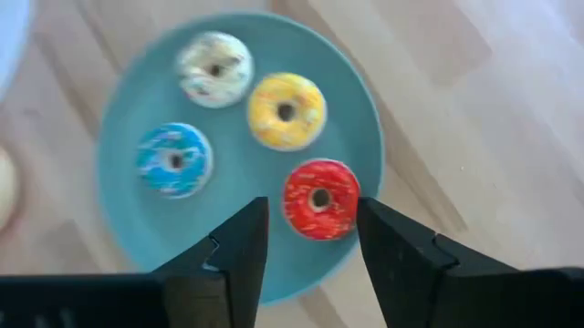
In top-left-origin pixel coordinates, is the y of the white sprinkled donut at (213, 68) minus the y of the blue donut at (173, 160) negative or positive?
Negative.
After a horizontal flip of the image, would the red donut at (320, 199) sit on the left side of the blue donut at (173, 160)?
Yes.
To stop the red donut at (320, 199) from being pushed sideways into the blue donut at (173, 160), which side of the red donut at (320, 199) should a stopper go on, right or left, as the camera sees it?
Left.
